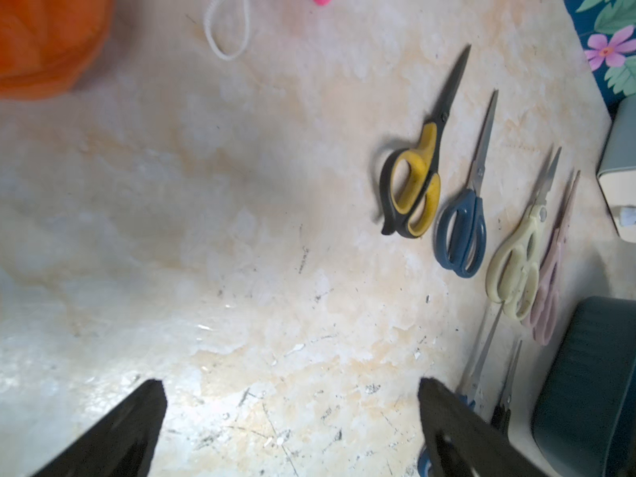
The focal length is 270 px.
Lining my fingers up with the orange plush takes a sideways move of 8.1 cm left.
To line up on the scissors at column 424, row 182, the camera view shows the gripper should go up.
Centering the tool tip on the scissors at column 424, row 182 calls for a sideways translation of 9.8 cm right.
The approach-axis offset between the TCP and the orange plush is 2.6 cm.
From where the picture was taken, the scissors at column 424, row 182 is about 20.4 cm away.
